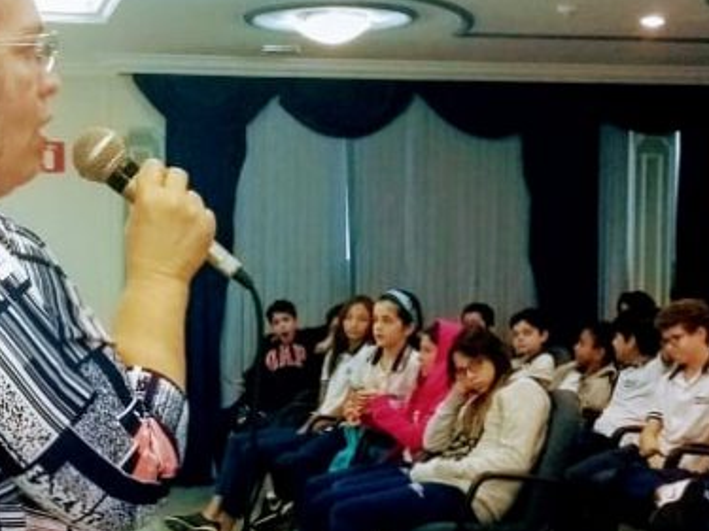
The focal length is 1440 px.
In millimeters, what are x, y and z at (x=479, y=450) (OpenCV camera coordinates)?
(396, 592, 4599)

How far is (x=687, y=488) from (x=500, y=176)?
15.0ft

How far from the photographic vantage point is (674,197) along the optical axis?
9.21 metres

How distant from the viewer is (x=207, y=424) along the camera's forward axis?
8.23m

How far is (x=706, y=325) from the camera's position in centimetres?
541

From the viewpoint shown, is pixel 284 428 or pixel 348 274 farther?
pixel 348 274

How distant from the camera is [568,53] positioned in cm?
851

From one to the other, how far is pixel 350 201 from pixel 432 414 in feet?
12.2

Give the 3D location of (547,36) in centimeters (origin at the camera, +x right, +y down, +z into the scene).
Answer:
(103, -122, 790)

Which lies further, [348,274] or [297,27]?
[348,274]

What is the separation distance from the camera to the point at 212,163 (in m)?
8.41

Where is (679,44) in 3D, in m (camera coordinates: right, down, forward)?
(1.79, -1.22, 8.22)

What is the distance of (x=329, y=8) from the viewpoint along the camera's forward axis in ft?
22.1

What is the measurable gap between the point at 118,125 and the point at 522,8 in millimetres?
2452

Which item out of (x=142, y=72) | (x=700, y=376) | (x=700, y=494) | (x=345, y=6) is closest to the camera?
(x=700, y=494)

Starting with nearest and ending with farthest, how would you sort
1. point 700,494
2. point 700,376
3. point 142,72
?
point 700,494 → point 700,376 → point 142,72

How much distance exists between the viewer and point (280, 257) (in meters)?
8.61

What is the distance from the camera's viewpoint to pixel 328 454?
598cm

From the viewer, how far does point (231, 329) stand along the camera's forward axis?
848cm

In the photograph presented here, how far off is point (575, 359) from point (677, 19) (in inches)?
70.9

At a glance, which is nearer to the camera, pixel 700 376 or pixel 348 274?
pixel 700 376

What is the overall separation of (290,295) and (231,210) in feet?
2.07

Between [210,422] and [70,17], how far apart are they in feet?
8.29
